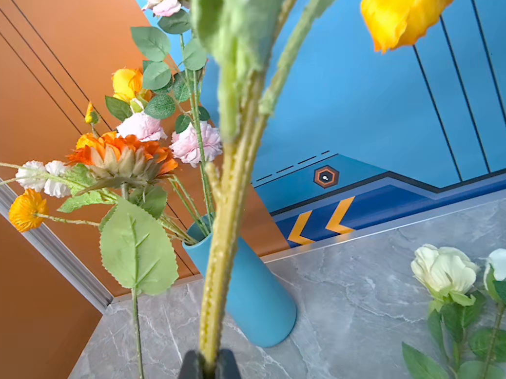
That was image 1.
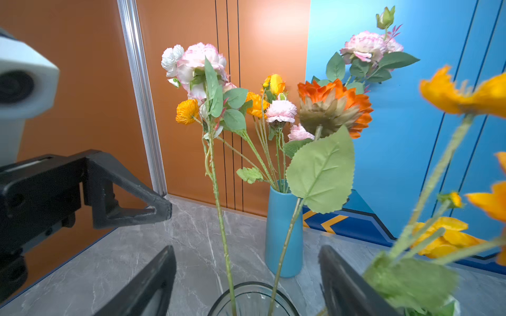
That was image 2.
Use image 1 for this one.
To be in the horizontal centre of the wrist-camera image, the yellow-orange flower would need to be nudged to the right.
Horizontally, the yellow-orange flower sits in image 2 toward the right.
